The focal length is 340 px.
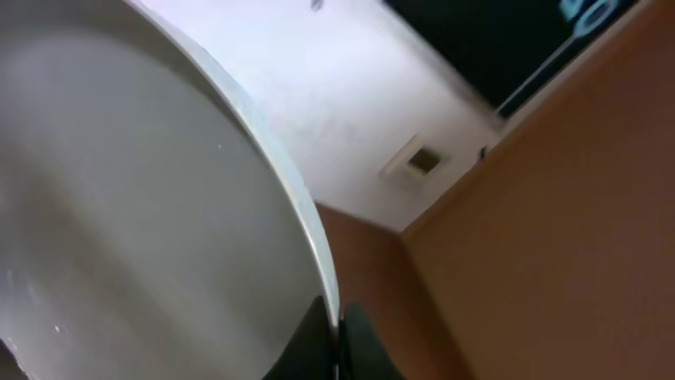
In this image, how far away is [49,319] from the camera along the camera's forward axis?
0.506 feet

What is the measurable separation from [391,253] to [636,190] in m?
0.48

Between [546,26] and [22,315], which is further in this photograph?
[546,26]

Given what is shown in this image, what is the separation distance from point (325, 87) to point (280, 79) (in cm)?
8.3

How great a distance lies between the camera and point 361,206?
2.782 ft

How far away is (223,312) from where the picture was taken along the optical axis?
12.5 cm

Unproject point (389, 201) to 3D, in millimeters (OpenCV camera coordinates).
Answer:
(139, 31, 863)

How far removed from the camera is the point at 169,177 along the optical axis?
0.385 ft

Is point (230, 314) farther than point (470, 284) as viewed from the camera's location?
No

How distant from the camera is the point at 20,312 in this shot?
0.508ft

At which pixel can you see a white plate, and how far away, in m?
(126, 211), 0.129 m

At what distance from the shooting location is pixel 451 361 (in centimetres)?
66.8

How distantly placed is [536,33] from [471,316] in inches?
23.61

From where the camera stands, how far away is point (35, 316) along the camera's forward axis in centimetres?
15.5

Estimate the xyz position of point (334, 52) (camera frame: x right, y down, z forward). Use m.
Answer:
(0.001, -0.227, 0.570)

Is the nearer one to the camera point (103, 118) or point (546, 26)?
point (103, 118)

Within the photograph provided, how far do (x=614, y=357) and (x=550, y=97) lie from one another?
0.52 m

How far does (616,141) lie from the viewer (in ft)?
2.08
